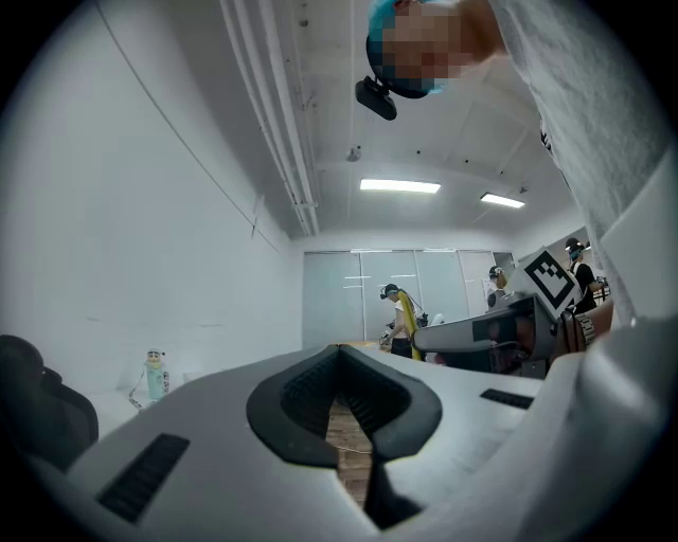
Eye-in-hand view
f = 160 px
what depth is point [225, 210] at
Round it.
approx. 1.2m
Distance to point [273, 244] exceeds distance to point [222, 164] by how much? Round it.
approx. 1.2m
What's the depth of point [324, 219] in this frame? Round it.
approx. 3.2m
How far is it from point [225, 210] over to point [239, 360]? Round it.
approx. 1.4m
